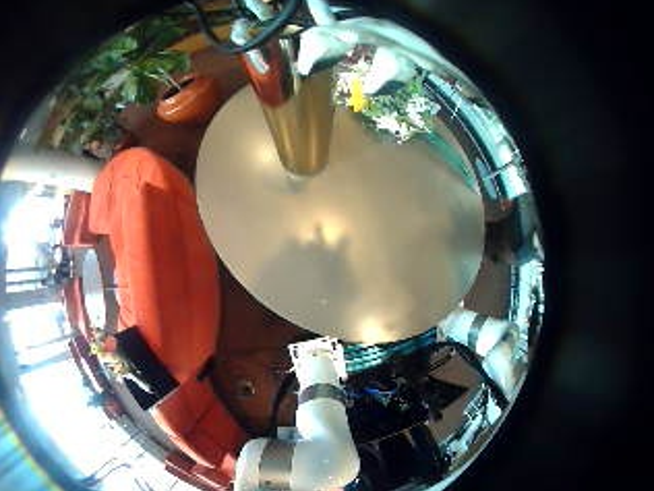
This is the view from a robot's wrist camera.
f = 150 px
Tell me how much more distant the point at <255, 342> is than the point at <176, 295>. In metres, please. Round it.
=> 0.45
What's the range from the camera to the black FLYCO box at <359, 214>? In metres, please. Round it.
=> Can't see any black FLYCO box
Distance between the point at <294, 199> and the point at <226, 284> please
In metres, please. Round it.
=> 0.97
